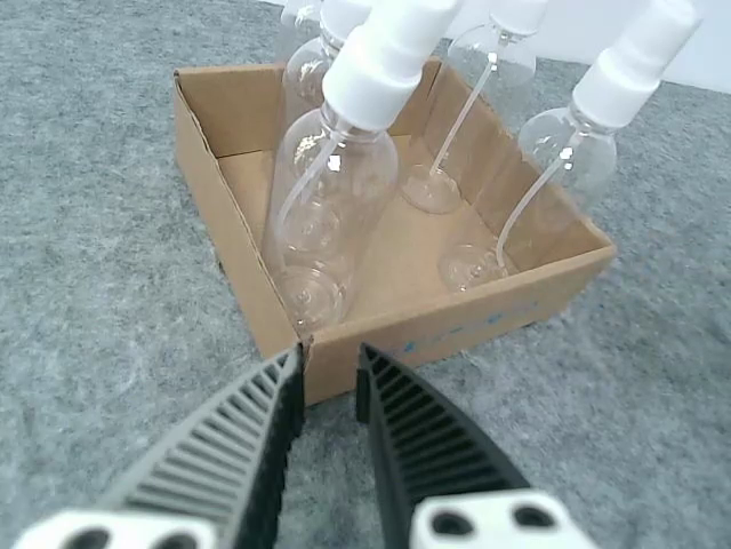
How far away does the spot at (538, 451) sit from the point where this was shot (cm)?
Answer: Its depth is about 22.5 cm.
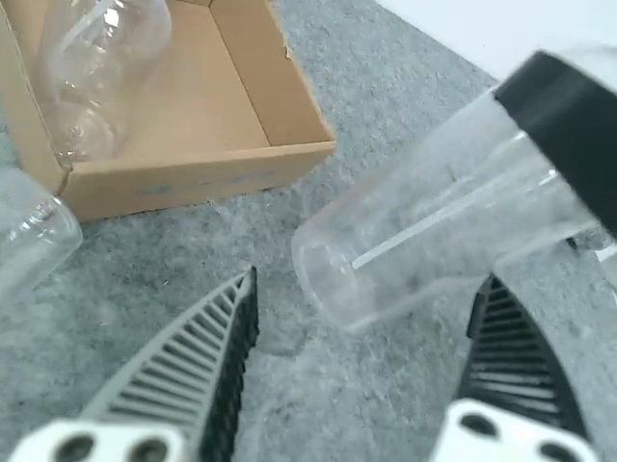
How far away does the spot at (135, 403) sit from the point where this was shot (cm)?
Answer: Its depth is about 8.2 cm.
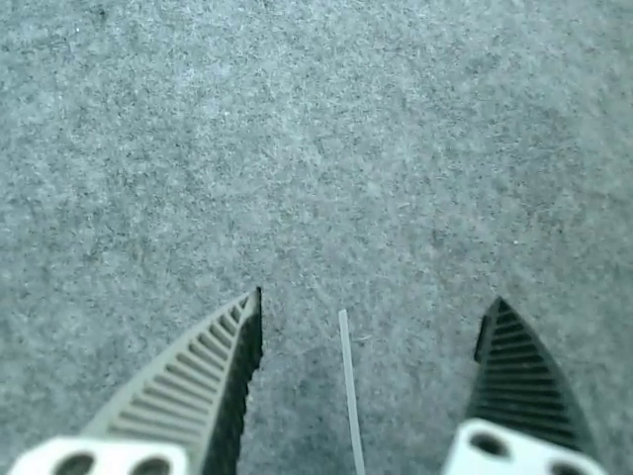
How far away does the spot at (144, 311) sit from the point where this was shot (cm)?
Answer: Its depth is about 17.1 cm.
